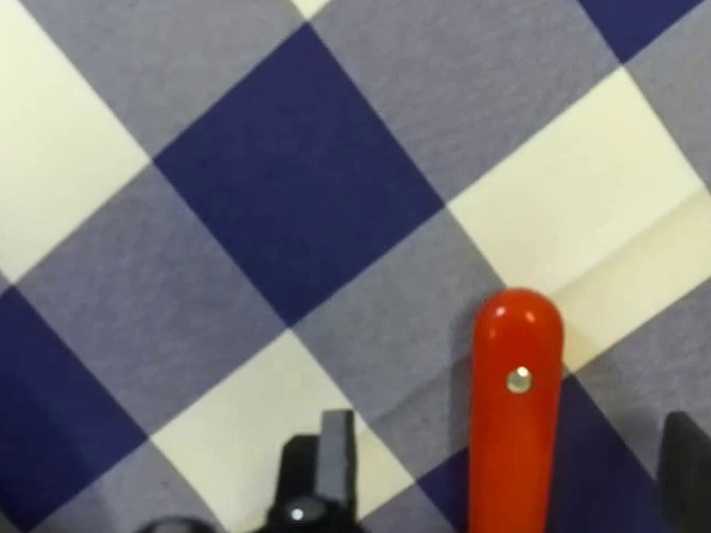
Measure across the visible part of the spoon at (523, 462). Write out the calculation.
True size: about 1.8 cm
Edges: (469, 461), (553, 464)
Apparent size = sqrt((553 - 469)^2 + (464 - 461)^2) = 84 px
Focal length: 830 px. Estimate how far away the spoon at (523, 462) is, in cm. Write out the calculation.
Depth = focal length * true size / apparent size = 830 * 1.8 / 84 = 17.8 cm
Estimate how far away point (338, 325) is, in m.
0.18
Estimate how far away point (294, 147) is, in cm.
16.7
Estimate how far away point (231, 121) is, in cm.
16.6
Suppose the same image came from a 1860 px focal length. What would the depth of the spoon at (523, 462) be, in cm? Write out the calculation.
Depth = focal length * true size / apparent size = 1860 * 1.8 / 84 = 39.9 cm
